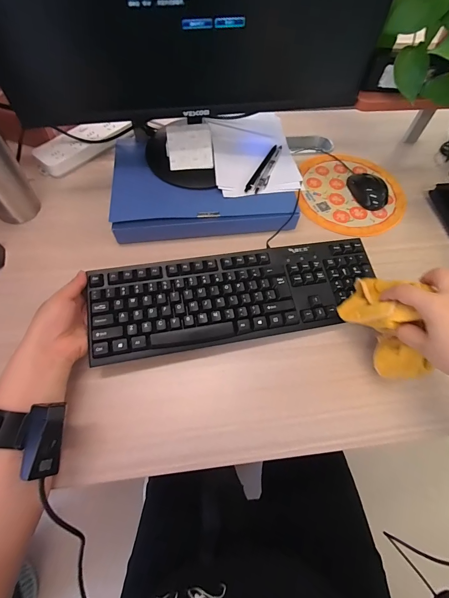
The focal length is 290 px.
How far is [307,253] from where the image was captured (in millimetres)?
462

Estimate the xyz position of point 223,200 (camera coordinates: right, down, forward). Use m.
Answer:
(-0.002, -0.168, 0.495)

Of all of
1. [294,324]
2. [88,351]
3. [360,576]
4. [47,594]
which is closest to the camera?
[88,351]

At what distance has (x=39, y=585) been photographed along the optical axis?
77.6cm

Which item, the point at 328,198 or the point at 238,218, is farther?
the point at 328,198

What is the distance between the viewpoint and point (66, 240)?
0.538 meters

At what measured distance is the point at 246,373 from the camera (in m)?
0.399

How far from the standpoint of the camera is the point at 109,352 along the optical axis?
0.371 m

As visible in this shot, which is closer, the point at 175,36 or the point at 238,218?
the point at 238,218

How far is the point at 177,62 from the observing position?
0.739m

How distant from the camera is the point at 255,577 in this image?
14.48 inches

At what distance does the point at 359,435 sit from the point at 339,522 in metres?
0.266

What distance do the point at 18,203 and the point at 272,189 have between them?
0.434 metres

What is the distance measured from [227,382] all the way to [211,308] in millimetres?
104

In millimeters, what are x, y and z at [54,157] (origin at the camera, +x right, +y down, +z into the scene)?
(-327, -273, 557)

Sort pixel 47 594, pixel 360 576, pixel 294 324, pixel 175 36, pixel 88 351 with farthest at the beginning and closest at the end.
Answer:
pixel 47 594
pixel 175 36
pixel 360 576
pixel 294 324
pixel 88 351

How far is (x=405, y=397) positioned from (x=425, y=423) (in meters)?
0.038

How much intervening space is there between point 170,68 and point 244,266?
645mm

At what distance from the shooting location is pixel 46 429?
285mm

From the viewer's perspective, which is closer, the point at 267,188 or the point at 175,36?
the point at 267,188

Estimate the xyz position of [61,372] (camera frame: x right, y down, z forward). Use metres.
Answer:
(-0.196, 0.089, 0.349)

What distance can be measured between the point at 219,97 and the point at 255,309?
2.360 feet

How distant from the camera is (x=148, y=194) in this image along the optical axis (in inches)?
19.32
